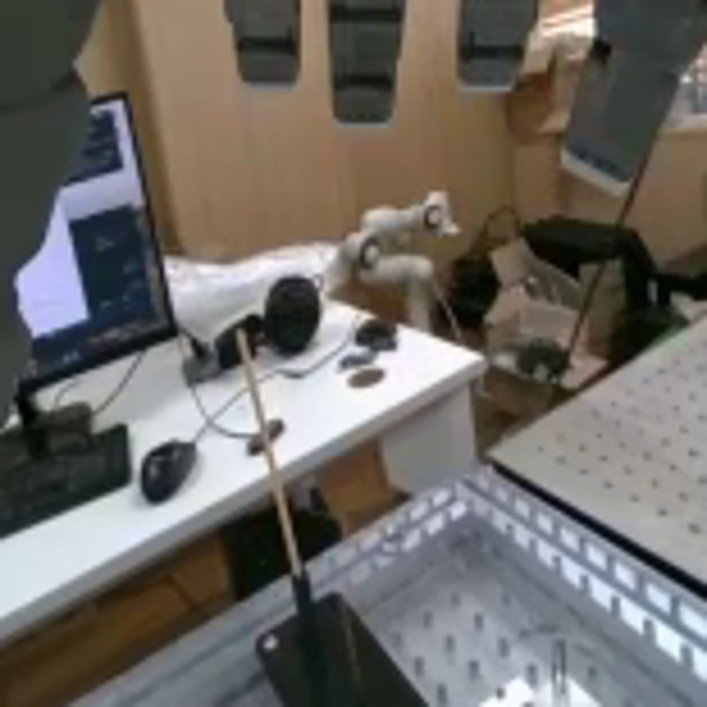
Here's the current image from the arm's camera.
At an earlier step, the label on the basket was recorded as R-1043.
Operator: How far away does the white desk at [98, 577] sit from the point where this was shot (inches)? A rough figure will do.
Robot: The white desk at [98, 577] has a depth from the camera of 27 in.
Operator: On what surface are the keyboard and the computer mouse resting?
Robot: They are resting on a white desk.
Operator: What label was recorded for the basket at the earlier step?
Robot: R-1043
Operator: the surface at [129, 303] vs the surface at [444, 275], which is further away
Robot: Measured from the camera, the farther of the surface at [129, 303] and the surface at [444, 275] is the surface at [444, 275].
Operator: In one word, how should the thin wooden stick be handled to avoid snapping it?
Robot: Gently
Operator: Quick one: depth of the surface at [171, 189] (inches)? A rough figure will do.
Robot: In this image, the depth of the surface at [171, 189] is roughly 94 in.
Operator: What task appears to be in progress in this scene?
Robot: Unclear; possibly robotic object handling
